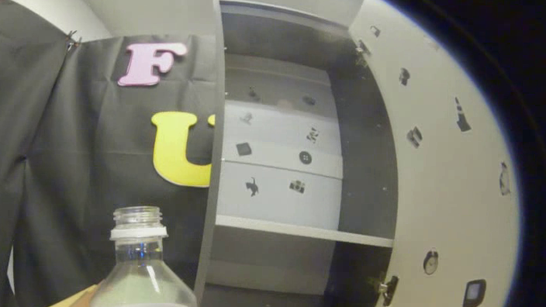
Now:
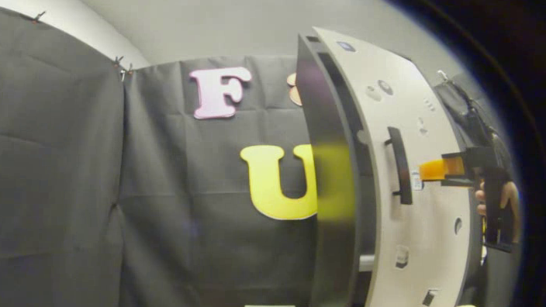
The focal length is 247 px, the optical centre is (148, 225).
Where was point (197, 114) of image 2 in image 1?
[121, 81]
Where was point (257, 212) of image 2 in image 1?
[156, 175]
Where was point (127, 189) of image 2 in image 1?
[38, 145]
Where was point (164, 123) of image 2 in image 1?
[88, 88]
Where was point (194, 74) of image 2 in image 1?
[131, 47]
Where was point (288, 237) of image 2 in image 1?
[187, 205]
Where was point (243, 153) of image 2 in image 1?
[155, 117]
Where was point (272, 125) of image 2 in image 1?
[192, 95]
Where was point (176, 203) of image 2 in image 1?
[79, 162]
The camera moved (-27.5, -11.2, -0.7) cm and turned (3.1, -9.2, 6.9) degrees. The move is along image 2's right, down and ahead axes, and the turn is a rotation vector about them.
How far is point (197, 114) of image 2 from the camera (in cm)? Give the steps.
Match in image 1: (121, 81)
Lens distortion: too large to triangulate
Depth ≈ 101.6 cm
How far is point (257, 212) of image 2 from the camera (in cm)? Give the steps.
Match in image 1: (156, 175)
Lens distortion: too large to triangulate
Depth ≈ 90.6 cm
